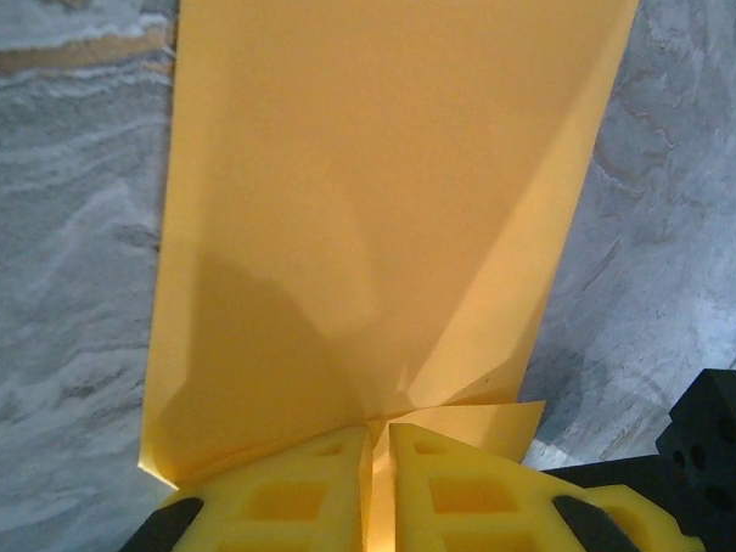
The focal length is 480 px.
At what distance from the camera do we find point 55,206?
0.047 metres

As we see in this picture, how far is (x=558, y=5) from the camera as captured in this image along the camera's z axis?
0.092 metres

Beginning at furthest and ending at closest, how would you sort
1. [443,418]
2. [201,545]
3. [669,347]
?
[669,347]
[443,418]
[201,545]

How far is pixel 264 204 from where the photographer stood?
0.205 ft

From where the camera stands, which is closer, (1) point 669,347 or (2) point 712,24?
(2) point 712,24

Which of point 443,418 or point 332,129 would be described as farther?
point 443,418

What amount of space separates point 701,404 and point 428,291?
0.094 m

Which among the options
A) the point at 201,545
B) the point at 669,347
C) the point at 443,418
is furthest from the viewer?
the point at 669,347

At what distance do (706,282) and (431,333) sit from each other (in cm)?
23.9

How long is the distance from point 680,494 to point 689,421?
31 mm

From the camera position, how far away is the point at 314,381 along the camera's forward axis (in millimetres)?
78

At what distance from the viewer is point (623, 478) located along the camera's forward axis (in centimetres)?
11.5

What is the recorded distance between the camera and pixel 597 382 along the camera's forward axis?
0.182m

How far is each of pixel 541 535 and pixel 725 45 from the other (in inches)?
7.43

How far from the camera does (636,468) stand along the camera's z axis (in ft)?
0.381

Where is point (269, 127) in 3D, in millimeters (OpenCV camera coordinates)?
(-12, -19, 60)

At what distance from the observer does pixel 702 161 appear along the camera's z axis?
18.8 centimetres

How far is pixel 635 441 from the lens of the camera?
10.15 inches

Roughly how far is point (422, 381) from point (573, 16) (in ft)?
0.266

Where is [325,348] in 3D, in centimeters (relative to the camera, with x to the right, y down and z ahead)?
(-0.7, 1.2, 7.8)

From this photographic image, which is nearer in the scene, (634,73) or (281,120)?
(281,120)

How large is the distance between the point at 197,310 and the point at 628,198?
0.138m

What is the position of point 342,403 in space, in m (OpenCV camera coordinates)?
(-0.005, 0.022, 0.085)
